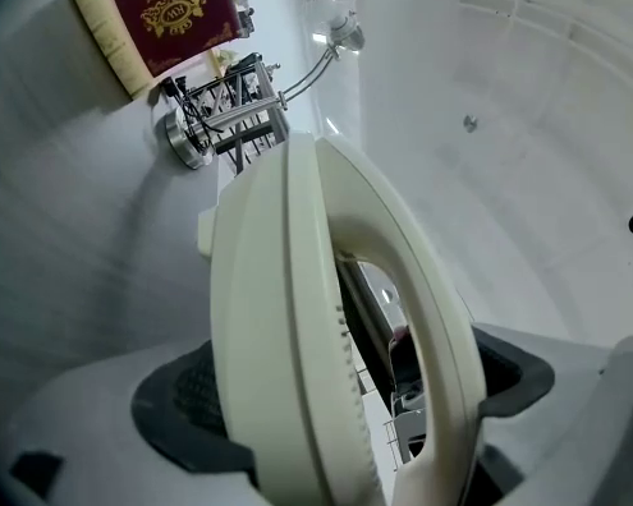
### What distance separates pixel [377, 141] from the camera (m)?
2.67 m

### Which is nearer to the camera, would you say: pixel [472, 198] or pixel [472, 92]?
pixel [472, 92]

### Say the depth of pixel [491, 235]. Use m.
2.42 m

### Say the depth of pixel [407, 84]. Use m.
1.84 m

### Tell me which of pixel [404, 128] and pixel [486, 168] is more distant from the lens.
pixel [404, 128]

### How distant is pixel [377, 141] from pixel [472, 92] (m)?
1.59 m

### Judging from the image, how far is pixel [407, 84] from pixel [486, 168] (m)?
1.68 m

